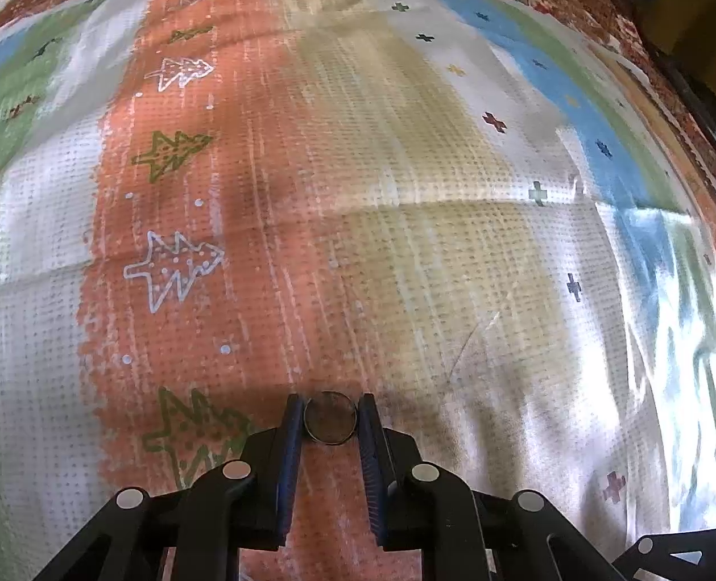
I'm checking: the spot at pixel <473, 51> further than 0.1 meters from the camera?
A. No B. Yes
B
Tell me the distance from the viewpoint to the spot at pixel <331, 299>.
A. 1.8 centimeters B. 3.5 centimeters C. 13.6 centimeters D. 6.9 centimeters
C
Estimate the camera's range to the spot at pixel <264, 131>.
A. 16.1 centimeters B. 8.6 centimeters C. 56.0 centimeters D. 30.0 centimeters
A
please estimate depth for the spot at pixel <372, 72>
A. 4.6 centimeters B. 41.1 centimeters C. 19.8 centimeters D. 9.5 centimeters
C
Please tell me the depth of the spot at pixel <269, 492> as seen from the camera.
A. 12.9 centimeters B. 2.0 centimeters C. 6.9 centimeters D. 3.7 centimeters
C
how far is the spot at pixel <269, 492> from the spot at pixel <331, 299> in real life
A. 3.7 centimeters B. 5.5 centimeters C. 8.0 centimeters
C
